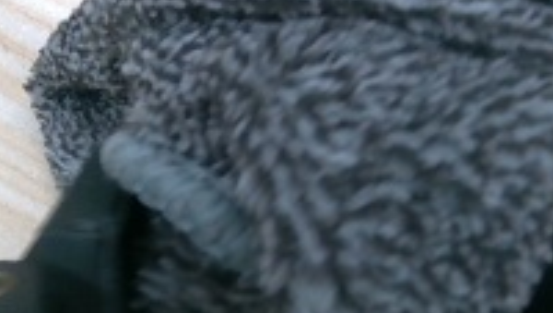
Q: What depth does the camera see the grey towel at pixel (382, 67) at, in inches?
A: The camera is 2.3 in from the grey towel at pixel (382, 67).
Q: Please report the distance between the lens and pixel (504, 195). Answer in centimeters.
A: 5.6 cm.
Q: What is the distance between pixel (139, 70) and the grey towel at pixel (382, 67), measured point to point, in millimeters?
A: Around 29 mm, point to point.
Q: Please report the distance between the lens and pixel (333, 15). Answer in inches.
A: That's 2.4 in.
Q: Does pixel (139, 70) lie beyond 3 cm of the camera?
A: yes
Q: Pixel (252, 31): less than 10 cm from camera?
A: yes
